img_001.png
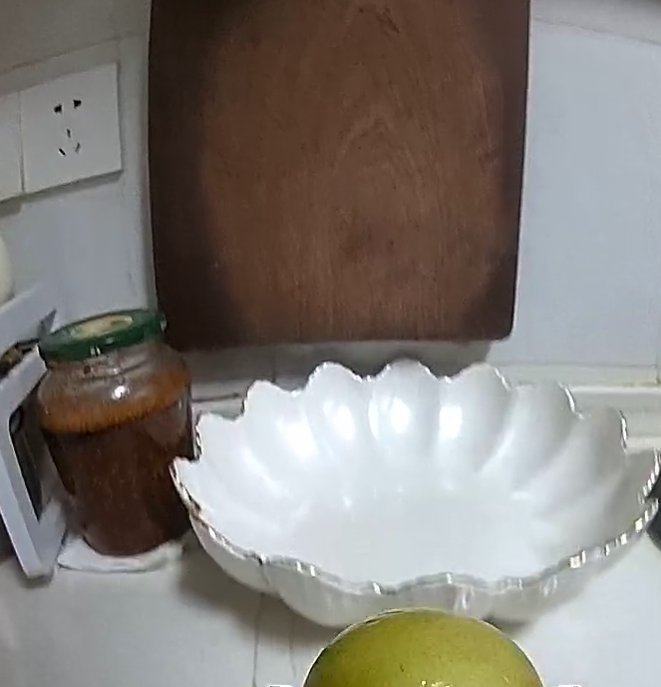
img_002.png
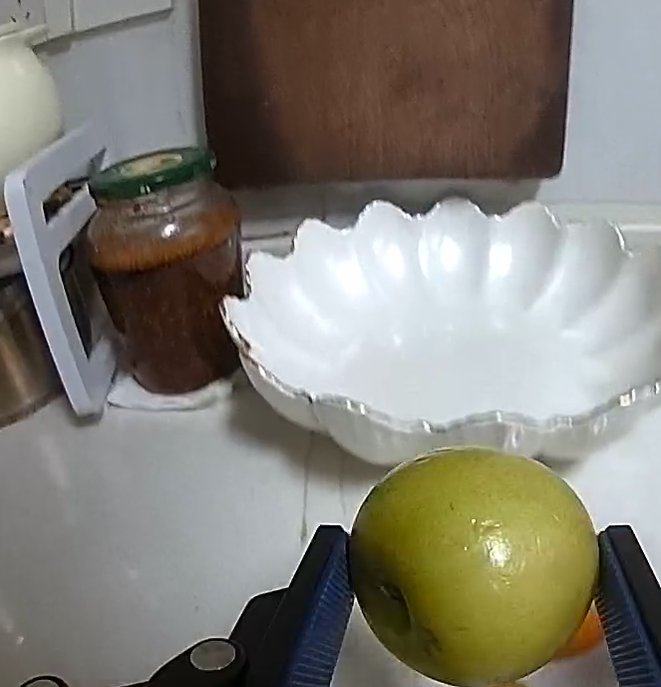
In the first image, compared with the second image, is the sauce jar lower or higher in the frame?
lower
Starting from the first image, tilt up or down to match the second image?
down
